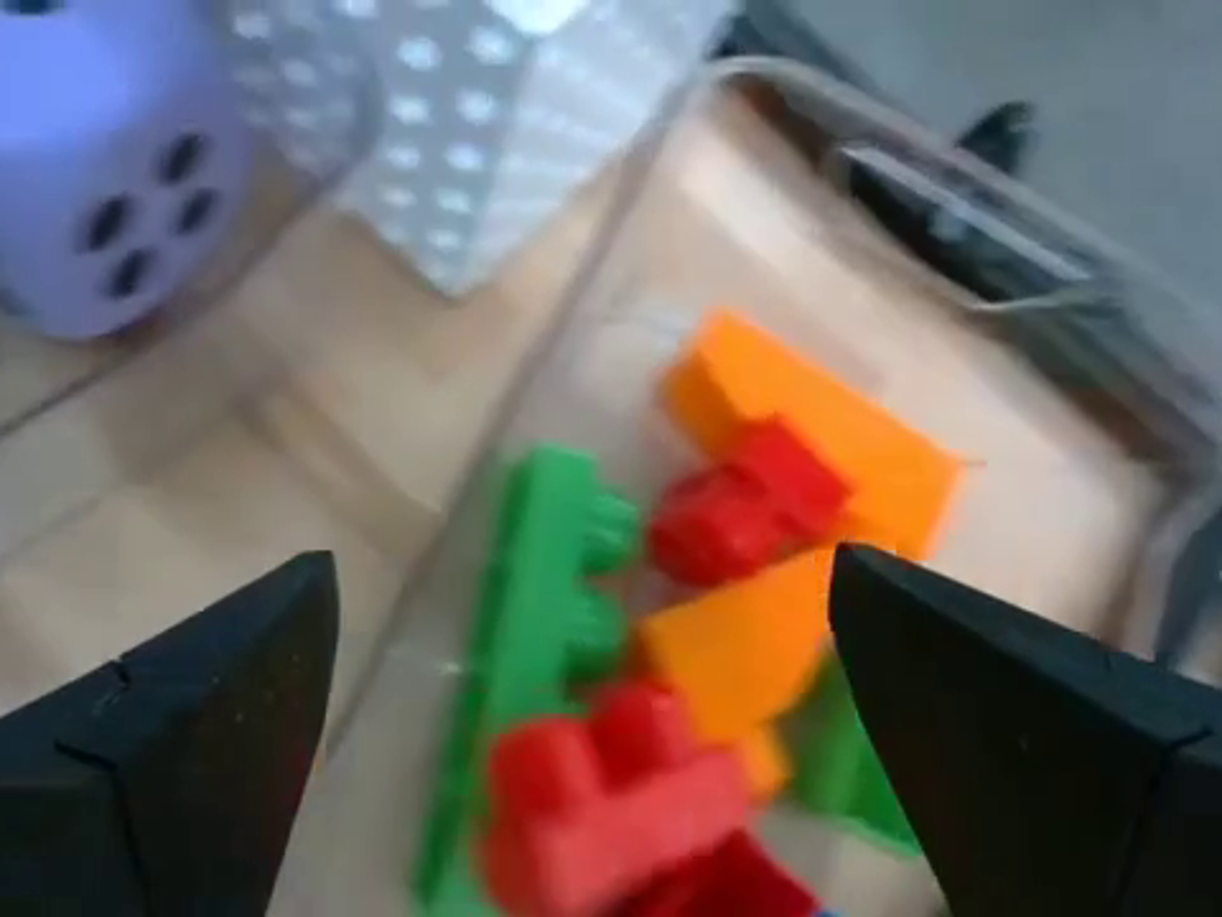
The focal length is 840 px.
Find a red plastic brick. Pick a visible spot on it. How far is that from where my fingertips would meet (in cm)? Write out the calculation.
Where the fingertips would meet: pixel (608, 596), depth: about 10.9 cm
Red plastic brick: pixel (747, 510), depth: about 22.9 cm
Forward = object depth - fingertip depth = 22.9 - 10.9 = 12.0 cm
Right of the fingertips: about 5.0 cm
Down from the fingertips: about -0.3 cm
Total distance = sqrt(forward^2 + right^2 + down^2) = sqrt(12.0^2 + 5.0^2 + (-0.3)^2) = 13.0 cm
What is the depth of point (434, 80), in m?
0.21
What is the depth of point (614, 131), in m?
0.28
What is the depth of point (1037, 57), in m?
0.40
